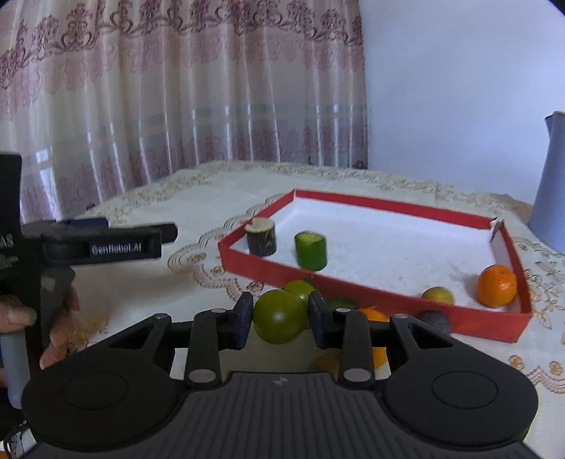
What's the depth to the red tray at (388, 293) (m)? A rough figure will do.
=> Roughly 0.19 m.
Tell me how far into the scene the point at (212, 219) sits, measured from the camera. In m, please. A rough figure will do.
=> Roughly 0.42 m.
What distance is there between the red tray at (388, 293) and the unripe orange at (281, 316) (m)? A rough figure will do.
=> Roughly 0.11 m.
Checking: how far is the unripe orange at (281, 316) from my camera right now (m)? A rough figure will do.
=> Roughly 0.13 m.
